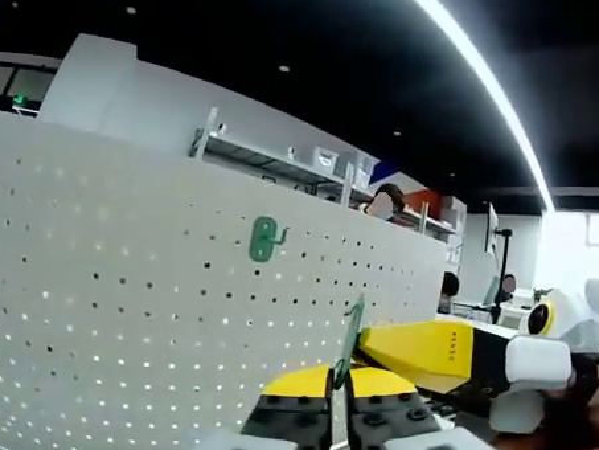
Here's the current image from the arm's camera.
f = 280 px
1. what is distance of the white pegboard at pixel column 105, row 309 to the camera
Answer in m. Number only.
0.19
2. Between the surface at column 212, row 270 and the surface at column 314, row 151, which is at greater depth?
surface at column 314, row 151
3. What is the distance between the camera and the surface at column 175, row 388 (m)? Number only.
0.22
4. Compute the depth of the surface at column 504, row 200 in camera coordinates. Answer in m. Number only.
4.23
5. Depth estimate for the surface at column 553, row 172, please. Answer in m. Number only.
2.93
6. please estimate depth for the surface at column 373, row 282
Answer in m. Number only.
0.36
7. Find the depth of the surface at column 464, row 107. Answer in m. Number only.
2.40
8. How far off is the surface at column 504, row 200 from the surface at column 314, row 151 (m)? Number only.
4.00
